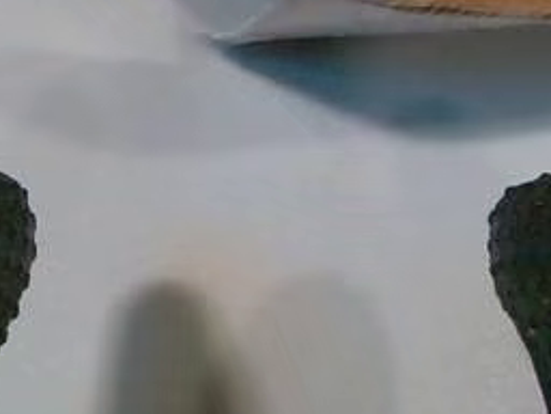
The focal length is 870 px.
Depth reading at pixel (x=85, y=80)? Measure in inches. Number only.
7.2
is the camera less than 16 inches away from pixel (x=285, y=115)
Yes
Pixel (x=117, y=356) and pixel (x=252, y=85): which of them is farther from the lens?
pixel (x=252, y=85)
Which is the far one, pixel (x=235, y=395) or pixel (x=72, y=57)?
pixel (x=72, y=57)
If I'm looking through this camera, how far away is pixel (x=65, y=42)? Measure in inches. Number only.
7.5
